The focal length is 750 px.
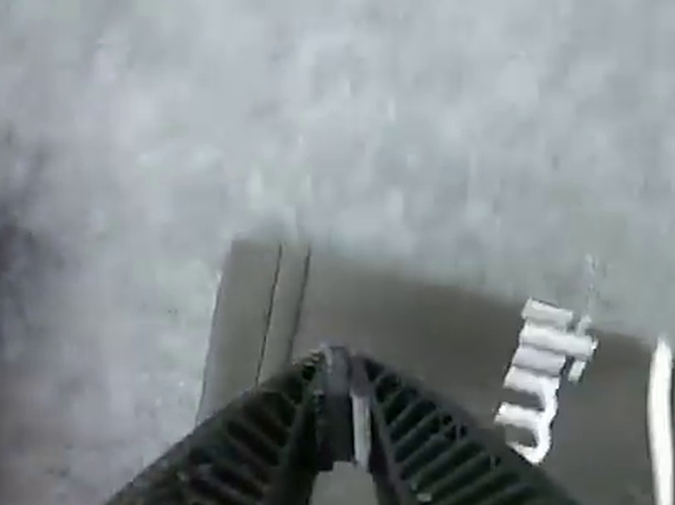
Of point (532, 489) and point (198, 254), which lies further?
point (198, 254)

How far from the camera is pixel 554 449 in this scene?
180 mm

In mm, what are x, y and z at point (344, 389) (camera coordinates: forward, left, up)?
(122, -1, -22)

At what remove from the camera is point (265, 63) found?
7.26 inches

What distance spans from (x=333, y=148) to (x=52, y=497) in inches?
3.98

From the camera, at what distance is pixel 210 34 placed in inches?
7.26

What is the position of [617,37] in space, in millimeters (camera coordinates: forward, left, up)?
(190, -72, 55)

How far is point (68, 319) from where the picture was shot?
0.576ft

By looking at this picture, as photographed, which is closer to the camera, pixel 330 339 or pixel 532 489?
pixel 532 489

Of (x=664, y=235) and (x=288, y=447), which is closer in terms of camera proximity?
(x=288, y=447)

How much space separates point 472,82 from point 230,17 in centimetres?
6.1

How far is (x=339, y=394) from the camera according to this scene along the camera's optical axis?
121 mm

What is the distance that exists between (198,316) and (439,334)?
2.24 inches

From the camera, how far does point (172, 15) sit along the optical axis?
18.4 centimetres

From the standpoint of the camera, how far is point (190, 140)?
0.181 meters

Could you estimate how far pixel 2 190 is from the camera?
7.00 inches

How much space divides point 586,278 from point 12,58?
146 mm

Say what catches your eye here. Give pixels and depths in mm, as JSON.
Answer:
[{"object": "dark olive shirt", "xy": [416, 324], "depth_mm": 181}]
